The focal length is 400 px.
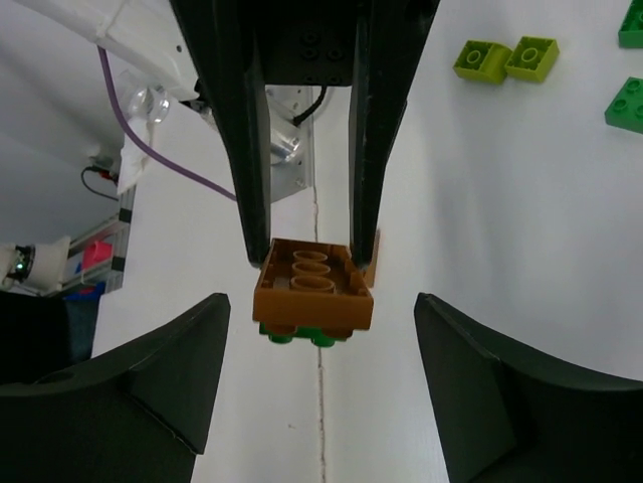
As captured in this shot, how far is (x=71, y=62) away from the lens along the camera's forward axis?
962 mm

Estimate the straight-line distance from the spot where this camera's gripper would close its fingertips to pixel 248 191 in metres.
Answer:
0.051

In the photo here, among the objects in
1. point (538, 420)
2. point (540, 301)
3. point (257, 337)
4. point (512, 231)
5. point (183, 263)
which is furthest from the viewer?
point (183, 263)

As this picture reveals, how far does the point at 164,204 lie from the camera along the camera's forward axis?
30.11 inches

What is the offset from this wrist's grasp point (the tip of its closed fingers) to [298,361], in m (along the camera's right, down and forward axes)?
(-0.032, 0.112, 0.309)

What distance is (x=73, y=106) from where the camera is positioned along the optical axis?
1.073m

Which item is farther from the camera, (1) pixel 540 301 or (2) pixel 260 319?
(1) pixel 540 301

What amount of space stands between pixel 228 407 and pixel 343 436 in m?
0.182

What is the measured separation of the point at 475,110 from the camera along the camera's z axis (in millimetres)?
397

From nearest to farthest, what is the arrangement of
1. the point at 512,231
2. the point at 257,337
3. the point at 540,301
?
the point at 540,301 → the point at 512,231 → the point at 257,337

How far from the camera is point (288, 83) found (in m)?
0.166

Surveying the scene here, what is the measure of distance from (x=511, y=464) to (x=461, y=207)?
0.330 meters

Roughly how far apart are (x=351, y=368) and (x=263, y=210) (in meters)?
0.321

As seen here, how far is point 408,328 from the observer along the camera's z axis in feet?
1.264

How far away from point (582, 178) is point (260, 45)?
0.292 metres

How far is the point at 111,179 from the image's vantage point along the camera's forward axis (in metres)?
1.232

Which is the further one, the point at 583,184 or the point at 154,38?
the point at 154,38

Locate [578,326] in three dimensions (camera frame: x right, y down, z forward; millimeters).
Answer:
(190, 61, 298)

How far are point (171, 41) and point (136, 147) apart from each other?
21.84 inches

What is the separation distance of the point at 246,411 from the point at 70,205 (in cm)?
131.0

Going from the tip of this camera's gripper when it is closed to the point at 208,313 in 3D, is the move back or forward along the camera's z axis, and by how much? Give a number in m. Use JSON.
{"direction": "back", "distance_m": 0.026}

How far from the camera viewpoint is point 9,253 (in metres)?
0.911

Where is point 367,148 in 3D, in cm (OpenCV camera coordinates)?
(1.2, -2.9, 11.9)

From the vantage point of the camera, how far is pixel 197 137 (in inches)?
29.39

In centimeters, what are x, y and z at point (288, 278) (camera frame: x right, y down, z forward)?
(-1.2, 1.0, 12.2)

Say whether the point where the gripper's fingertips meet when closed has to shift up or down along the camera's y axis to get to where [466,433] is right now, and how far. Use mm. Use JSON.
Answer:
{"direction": "down", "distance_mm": 25}

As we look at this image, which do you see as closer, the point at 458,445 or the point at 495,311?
the point at 458,445
